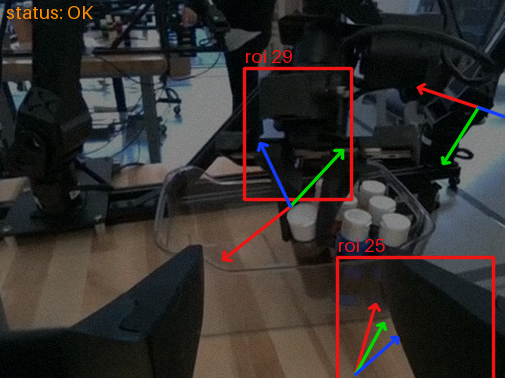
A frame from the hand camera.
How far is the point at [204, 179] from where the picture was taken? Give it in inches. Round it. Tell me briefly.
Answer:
20 in from the camera.
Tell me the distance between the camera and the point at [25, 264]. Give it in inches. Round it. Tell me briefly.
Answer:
18 in.
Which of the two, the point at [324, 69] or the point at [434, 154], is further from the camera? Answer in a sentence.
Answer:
I think the point at [434, 154].
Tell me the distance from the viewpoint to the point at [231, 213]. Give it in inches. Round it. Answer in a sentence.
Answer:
The point at [231, 213] sits about 22 in away.
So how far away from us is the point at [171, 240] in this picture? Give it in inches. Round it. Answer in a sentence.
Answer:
The depth is 20 in.
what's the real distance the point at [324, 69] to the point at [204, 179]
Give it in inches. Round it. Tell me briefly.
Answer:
About 9 in.
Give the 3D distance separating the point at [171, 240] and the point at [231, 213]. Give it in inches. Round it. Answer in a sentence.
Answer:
It comes to 4 in.
